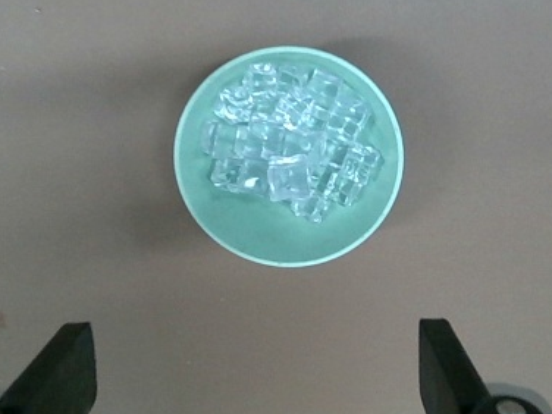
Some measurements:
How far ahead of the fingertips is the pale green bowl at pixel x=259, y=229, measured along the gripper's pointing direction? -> I'd say 19.6 centimetres.
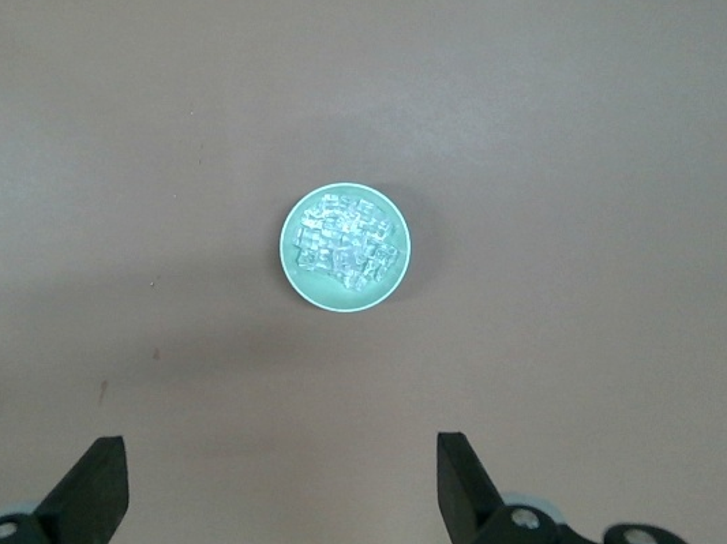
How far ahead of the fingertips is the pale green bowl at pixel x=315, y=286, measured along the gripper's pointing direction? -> I'd say 41.1 centimetres.
